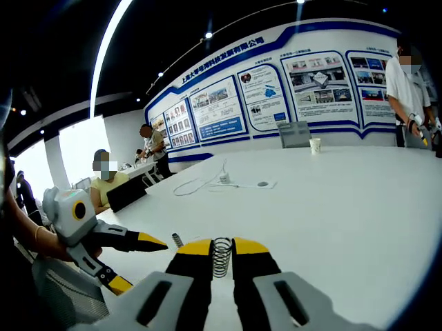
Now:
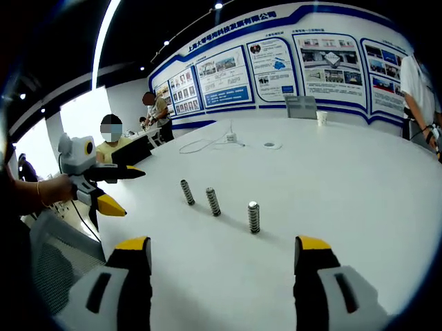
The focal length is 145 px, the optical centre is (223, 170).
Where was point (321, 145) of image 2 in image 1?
[316, 178]
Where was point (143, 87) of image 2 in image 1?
[140, 118]
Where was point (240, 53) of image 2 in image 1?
[232, 83]
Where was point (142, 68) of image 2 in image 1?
[138, 100]
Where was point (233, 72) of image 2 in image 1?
[226, 103]
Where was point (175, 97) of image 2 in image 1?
[170, 130]
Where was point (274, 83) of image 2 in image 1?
[266, 112]
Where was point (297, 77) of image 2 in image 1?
[288, 103]
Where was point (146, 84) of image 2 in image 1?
[143, 116]
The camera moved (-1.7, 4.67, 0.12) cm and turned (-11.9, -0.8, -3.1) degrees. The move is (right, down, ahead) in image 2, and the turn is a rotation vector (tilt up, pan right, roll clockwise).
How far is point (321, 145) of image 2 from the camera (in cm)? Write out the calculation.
In image 1: (316, 178)
Lens distortion: too large to triangulate
Depth ≈ 44.1 cm
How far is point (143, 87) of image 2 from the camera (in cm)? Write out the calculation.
In image 1: (140, 118)
Lens distortion: too large to triangulate
Depth ≈ 375.1 cm
